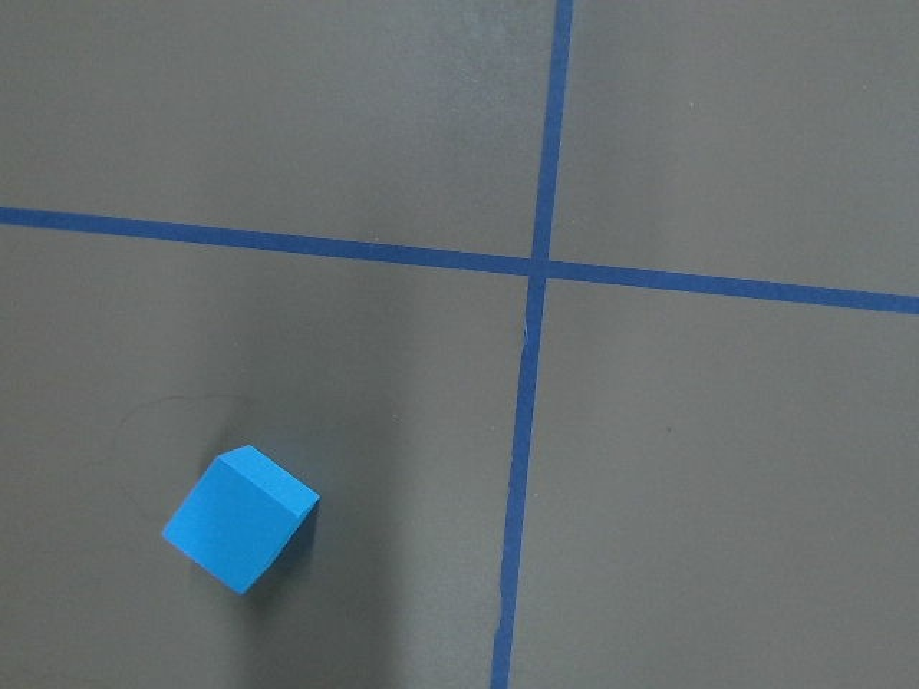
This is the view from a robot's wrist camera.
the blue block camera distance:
32 centimeters
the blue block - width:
5 centimeters
